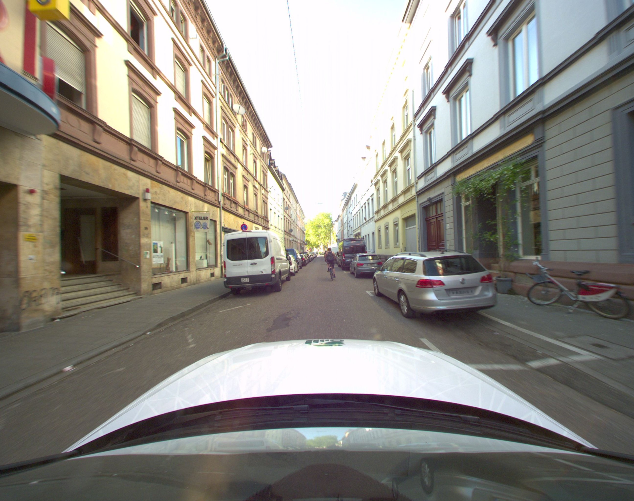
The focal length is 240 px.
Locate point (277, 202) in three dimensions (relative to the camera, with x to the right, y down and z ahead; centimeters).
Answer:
(-632, -660, 3393)

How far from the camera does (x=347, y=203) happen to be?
49.8 m

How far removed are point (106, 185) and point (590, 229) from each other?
12.2 meters

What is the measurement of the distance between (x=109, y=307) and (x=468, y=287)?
917cm

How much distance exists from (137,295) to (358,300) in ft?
24.7

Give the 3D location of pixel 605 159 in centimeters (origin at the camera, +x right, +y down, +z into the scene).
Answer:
(560, -174, 468)

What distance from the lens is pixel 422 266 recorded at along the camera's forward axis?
5.02 m

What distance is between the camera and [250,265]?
8903 millimetres

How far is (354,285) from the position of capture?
1087 centimetres

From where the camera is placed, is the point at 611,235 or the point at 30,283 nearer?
the point at 611,235

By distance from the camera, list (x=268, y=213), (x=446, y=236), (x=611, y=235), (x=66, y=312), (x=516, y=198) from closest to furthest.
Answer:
(x=611, y=235) → (x=66, y=312) → (x=516, y=198) → (x=446, y=236) → (x=268, y=213)

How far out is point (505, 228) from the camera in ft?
23.2

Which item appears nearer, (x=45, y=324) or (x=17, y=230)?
(x=17, y=230)

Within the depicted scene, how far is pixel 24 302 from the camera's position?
15.7 feet

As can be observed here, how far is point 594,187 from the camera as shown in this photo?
4.87 metres

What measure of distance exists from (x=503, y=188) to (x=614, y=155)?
231cm

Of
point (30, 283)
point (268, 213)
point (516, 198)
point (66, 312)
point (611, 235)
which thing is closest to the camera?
point (611, 235)

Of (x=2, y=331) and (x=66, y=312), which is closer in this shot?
(x=2, y=331)

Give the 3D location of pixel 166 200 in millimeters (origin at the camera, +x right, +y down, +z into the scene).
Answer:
(-6299, -1942, 9628)

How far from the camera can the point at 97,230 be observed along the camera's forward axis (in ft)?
27.1

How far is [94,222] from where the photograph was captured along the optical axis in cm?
865

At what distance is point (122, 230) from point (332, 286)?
8.02m

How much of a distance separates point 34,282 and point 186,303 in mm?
3261
